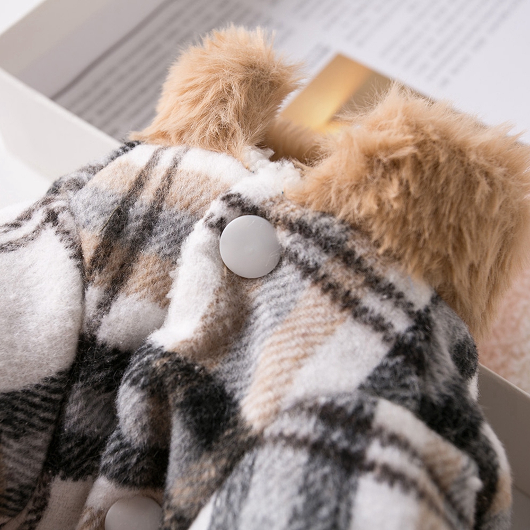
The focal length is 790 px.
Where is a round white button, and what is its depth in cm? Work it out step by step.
Position in the image: (249, 246)
Endpoints: (236, 218), (263, 275)
Apparent size = √((263 - 236)² + (275 - 218)²) = 63 px
Physical size ≈ 1.2 cm
Depth = focal length · physical size / apparent size = 790 · 1.2 / 63 = 15.0 cm
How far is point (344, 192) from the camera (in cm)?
14.5
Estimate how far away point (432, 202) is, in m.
0.143
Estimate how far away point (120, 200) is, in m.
0.160
